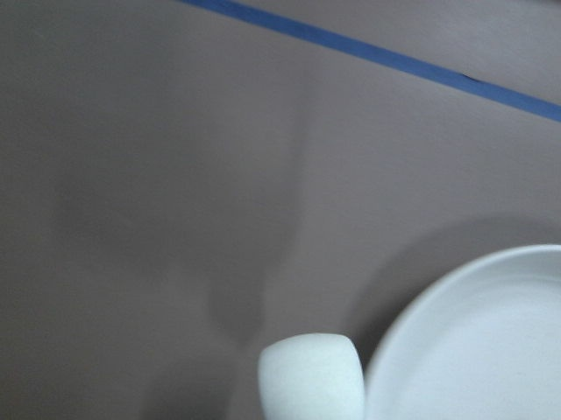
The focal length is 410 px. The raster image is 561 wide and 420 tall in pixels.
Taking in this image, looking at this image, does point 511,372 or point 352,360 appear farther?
point 511,372

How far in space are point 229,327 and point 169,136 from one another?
12.4cm

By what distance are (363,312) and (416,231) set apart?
6.0cm

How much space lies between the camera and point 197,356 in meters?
0.248

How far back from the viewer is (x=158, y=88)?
0.838 ft

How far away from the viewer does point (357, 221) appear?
9.97 inches

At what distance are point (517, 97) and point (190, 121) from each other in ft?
0.678

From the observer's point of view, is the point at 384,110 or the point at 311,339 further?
the point at 384,110

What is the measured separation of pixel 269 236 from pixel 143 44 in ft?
0.475

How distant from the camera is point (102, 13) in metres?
0.255

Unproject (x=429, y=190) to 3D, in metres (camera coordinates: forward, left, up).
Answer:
(0.256, -0.093, 0.014)

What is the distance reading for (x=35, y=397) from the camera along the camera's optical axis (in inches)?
9.63

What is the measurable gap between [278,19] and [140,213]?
149 mm

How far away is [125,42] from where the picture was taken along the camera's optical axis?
0.840 ft

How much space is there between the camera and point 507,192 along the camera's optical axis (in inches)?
10.13

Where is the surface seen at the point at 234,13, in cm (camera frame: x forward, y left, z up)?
(25.6, 2.9, 12.5)

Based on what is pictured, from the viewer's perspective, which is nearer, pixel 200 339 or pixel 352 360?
pixel 352 360

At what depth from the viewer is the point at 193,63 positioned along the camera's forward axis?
0.838 feet

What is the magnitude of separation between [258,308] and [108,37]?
0.637 feet

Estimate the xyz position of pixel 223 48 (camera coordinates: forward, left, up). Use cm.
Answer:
(25.6, 3.6, 10.3)

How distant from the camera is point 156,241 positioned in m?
0.250
